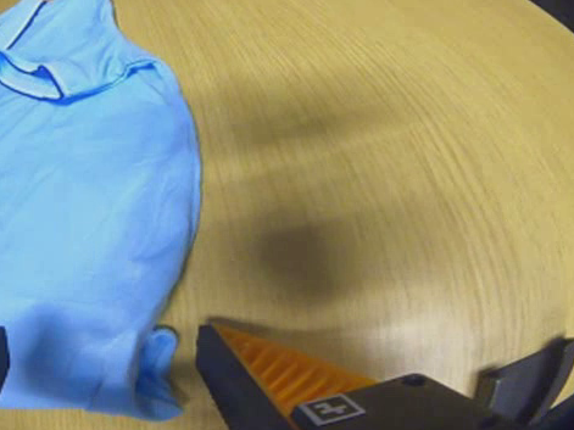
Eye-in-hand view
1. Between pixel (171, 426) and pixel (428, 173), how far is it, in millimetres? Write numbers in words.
one hundred ninety-two millimetres
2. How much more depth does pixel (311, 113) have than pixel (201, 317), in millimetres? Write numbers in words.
fifty millimetres
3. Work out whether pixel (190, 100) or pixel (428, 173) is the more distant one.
pixel (190, 100)
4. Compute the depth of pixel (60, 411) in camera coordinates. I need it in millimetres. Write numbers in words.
one hundred fifty-seven millimetres
